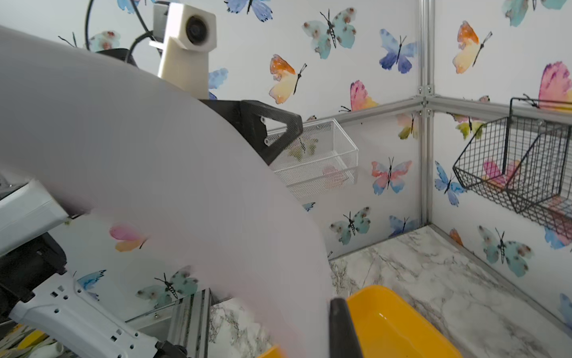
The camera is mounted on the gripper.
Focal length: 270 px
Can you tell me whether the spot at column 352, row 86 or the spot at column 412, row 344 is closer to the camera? the spot at column 412, row 344
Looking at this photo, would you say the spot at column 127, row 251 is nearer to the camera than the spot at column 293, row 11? no
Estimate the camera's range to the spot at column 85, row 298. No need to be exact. 0.46 meters
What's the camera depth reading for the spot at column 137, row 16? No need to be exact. 0.58 meters
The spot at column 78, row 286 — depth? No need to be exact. 0.47 meters
